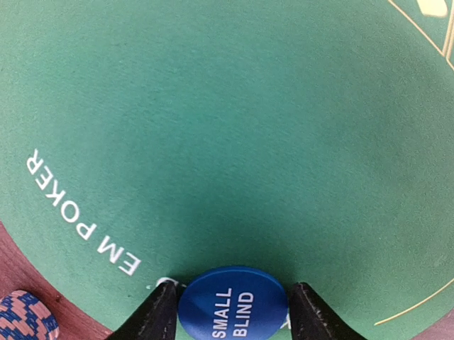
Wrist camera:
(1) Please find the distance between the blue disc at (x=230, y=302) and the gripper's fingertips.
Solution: approximately 0.5 centimetres
